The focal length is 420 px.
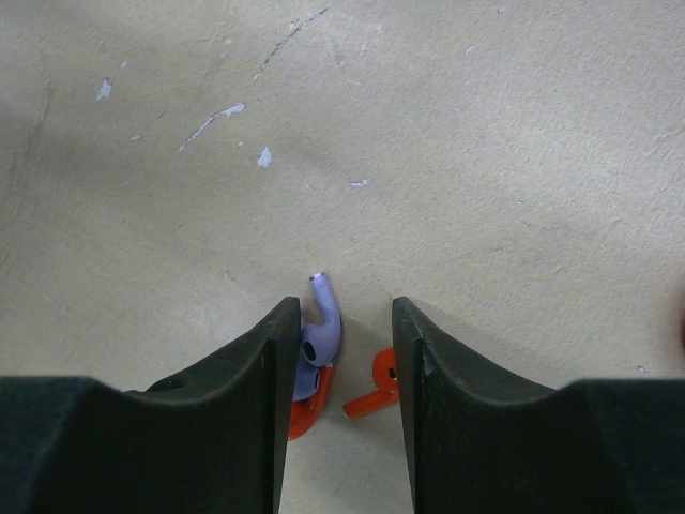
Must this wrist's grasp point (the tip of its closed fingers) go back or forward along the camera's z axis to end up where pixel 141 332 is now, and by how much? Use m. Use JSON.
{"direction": "forward", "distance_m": 0.019}

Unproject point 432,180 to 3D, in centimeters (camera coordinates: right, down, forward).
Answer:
(2.9, -2.9, 14.9)

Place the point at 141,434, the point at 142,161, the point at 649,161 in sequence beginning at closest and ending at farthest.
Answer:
the point at 141,434
the point at 649,161
the point at 142,161

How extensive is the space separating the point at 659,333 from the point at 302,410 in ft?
0.42

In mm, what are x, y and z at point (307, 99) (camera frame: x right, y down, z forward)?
(-15, -60, 153)

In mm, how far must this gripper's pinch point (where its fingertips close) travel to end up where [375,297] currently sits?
12

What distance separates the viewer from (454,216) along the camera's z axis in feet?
0.49

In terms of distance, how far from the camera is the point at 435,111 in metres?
0.15

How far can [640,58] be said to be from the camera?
0.450 ft

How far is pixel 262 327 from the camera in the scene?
11.3 cm

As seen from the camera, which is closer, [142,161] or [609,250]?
[609,250]

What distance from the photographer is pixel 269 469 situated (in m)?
0.09

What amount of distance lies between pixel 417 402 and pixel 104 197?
0.481ft

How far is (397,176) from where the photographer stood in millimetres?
151

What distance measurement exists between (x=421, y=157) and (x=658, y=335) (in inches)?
4.01

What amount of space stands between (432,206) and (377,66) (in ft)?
0.17

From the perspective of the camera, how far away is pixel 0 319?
0.581 feet

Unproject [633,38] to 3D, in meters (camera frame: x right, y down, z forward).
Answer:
(0.094, -0.074, 0.137)

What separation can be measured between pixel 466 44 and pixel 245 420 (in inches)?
5.46

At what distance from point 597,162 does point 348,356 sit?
0.11 m

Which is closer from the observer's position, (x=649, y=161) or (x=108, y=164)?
(x=649, y=161)

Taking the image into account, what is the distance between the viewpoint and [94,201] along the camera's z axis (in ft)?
0.55

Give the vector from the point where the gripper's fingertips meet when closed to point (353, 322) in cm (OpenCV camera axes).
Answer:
(0.3, 0.6, 0.6)

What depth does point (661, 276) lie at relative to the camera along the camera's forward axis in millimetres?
141

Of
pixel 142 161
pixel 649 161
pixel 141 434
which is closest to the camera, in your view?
pixel 141 434

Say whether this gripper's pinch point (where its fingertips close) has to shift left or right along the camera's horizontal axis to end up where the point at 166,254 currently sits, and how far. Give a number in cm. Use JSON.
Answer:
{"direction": "left", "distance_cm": 7.1}

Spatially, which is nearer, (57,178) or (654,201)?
(654,201)
